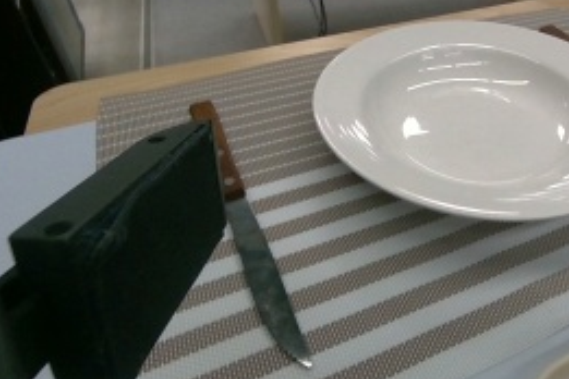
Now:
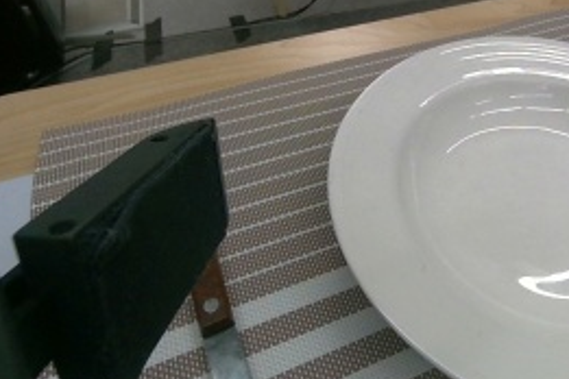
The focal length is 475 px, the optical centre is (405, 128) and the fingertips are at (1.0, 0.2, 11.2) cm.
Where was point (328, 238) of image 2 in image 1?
[318, 150]
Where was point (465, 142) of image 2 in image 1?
[414, 89]
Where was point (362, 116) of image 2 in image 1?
[335, 72]
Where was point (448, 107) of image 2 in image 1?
[399, 66]
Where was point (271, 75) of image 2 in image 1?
[271, 66]
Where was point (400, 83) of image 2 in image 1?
[362, 53]
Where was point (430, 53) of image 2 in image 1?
[384, 35]
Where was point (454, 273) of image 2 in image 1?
[408, 157]
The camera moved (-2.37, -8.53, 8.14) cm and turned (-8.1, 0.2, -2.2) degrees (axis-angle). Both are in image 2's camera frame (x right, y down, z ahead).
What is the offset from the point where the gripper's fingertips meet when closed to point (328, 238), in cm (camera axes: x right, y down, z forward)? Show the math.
In image 1: (318, 150)
Lens distortion: small
Without the rotation = (318, 150) rotated by (8.1, -0.2, 2.2) degrees = (316, 79)
Parallax in y = 79 - 238 = -159 px
Pixels from centre = 79 - 128 = -49 px
Depth = (focal length * move down - pixels from centre * move ahead) / parallax = (475 * (-8.53) - (-49) * 8.14) / (-159) = (-4051.75 - (-398.86)) / (-159) = -3652.89 / (-159) = 23.0 cm
Right of the camera = (x - centre x) * depth / focal length = (328 - 405) * 23.0 / 475 = -3.7 cm
Down from the camera = (y - centre y) * depth / focal length = (238 - 128) * 23.0 / 475 = 5.3 cm
Offset = (right, down, depth) - fingertips = (-3.7, 5.3, 23.0) - (1.0, 0.2, 11.2) = (-4.7, 5.1, 11.8) cm
Would the fingertips close on that exact spot? no
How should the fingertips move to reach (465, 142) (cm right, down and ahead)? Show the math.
In image 1: (414, 89)
Lens distortion: small
Without the rotation = (414, 89) rotated by (8.1, -0.2, 2.2) degrees = (415, 21)
Parallax in y = 21 - 142 = -121 px
Pixels from centre = 21 - 128 = -107 px
Depth = (focal length * move down - pixels from centre * move ahead) / parallax = (475 * (-8.53) - (-107) * 8.14) / (-121) = (-4051.75 - (-870.98)) / (-121) = -3180.77 / (-121) = 26.3 cm
Right of the camera = (x - centre x) * depth / focal length = (465 - 405) * 26.3 / 475 = 3.3 cm
Down from the camera = (y - centre y) * depth / focal length = (142 - 128) * 26.3 / 475 = 0.8 cm
Offset = (right, down, depth) - fingertips = (3.3, 0.8, 26.3) - (1.0, 0.2, 11.2) = (2.3, 0.6, 15.1) cm
Would the fingertips close on that exact spot? no
